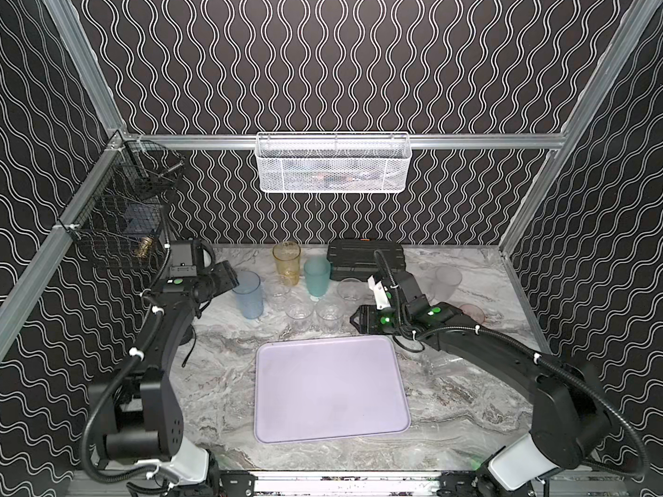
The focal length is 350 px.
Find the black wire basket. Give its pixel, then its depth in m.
(118, 215), 0.952 m
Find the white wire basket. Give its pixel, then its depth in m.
(321, 163), 0.615 m
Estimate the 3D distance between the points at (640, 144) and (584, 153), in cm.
17.1
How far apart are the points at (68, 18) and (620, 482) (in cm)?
155.0
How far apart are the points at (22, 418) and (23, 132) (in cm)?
52.3
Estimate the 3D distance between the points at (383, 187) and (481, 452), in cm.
68.9
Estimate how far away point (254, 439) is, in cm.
82.1
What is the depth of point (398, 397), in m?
0.893
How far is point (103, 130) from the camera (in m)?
0.895
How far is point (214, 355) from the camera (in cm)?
96.6
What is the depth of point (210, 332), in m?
1.016
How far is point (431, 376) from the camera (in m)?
0.902
